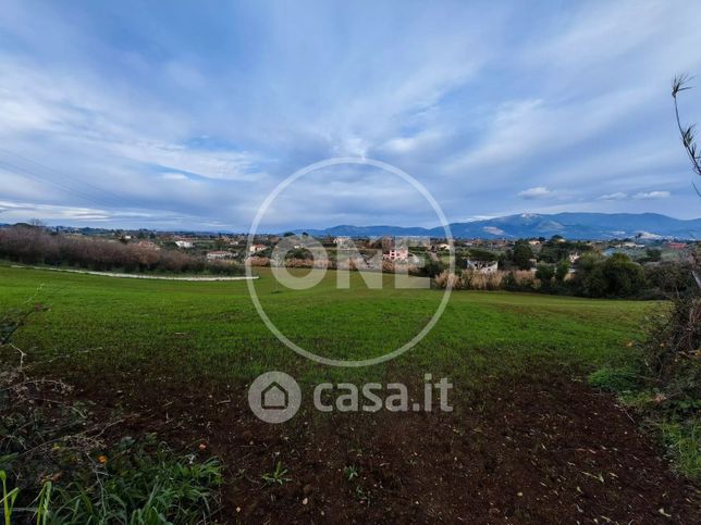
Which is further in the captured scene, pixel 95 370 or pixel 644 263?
pixel 644 263

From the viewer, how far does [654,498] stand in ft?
8.58

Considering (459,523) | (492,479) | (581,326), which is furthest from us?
(581,326)

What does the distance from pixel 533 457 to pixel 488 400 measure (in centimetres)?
109

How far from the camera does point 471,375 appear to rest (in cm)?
487

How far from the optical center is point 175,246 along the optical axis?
164 ft

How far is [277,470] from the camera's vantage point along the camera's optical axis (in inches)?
104

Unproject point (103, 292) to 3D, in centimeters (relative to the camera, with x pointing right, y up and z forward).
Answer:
(-1015, -125, 1212)

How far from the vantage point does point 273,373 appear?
15.2 ft

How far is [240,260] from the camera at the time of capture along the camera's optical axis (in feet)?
131

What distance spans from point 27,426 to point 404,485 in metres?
3.32

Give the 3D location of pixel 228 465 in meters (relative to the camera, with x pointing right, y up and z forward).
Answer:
(-1.10, -1.84, 2.65)

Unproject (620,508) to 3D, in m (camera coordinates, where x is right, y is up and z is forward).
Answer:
(2.28, -2.08, 2.48)

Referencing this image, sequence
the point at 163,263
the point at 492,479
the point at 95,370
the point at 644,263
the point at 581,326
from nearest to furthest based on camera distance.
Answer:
the point at 492,479 → the point at 95,370 → the point at 644,263 → the point at 581,326 → the point at 163,263

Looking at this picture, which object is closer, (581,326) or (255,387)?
(255,387)

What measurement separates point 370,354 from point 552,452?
10.2 ft

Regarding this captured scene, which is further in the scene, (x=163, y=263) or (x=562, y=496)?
(x=163, y=263)

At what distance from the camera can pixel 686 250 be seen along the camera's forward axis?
459cm

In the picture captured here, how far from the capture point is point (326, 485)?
2549 millimetres

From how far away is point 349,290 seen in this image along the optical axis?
15.9 metres

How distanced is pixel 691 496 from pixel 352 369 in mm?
3869

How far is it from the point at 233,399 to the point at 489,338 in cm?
568

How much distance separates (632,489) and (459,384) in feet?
6.79
